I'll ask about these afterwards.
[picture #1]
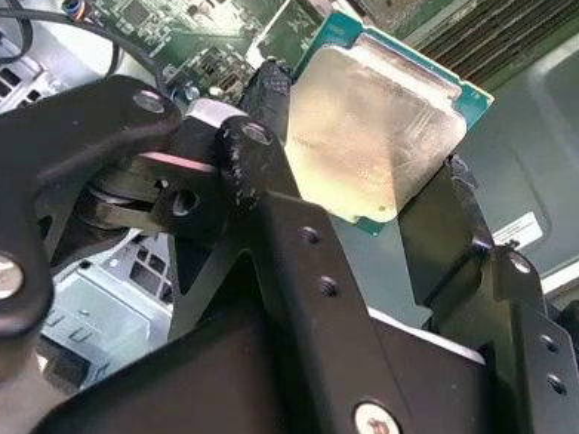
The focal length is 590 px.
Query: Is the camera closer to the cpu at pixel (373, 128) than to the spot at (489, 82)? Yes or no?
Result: yes
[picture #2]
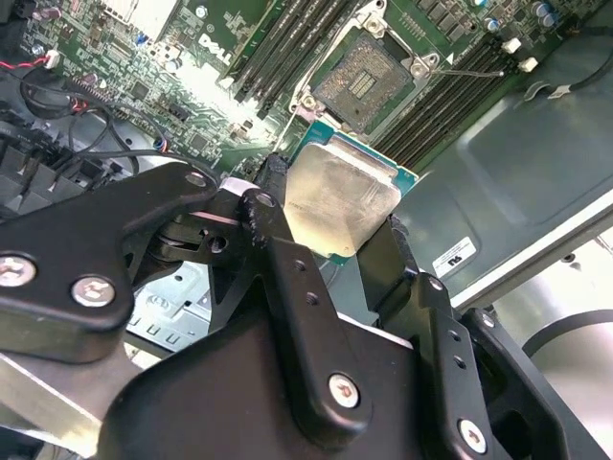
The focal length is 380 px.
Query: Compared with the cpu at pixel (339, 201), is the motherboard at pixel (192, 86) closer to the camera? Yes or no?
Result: no
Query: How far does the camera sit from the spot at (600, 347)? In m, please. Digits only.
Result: 0.305
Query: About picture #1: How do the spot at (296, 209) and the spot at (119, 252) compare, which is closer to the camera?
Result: spot at (296, 209)
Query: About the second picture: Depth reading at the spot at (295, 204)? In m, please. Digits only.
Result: 0.144
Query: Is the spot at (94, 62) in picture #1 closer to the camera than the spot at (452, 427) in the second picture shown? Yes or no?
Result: no
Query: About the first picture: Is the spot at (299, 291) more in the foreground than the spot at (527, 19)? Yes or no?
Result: yes
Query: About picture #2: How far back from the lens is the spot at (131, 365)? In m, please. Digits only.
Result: 0.062
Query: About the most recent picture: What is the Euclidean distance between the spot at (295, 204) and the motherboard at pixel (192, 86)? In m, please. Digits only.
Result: 0.199
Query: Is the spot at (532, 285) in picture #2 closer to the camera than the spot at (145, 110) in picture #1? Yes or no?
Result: no
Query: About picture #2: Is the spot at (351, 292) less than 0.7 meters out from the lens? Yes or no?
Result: yes
